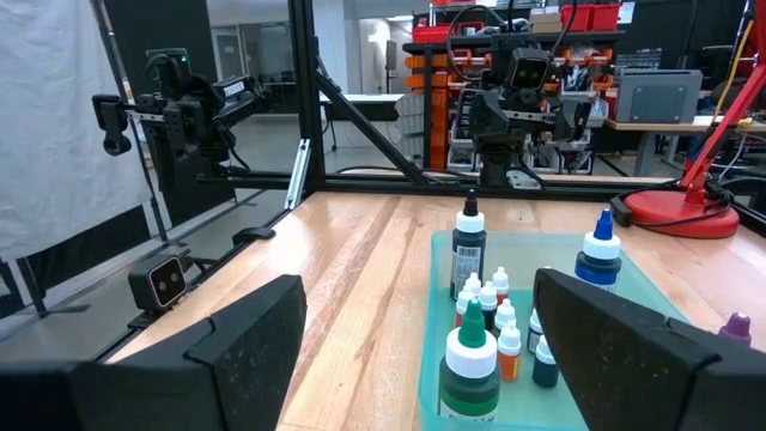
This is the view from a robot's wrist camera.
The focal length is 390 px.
fingertips to the small bottle at (509, 341) under 44 centimeters? Write 1 for yes and 0 for no. -> 1
The tray at (535, 407) sideways from the fingers: how far? -> right: 10.1 centimeters
Report the tray at (535, 407)'s offset above or below the gripper's aim line in the gripper frame. -> down: 17.4 centimeters
Along the gripper's forward direction, how far do the fingertips have left to the tray at (535, 407)? -> 12.0 centimeters
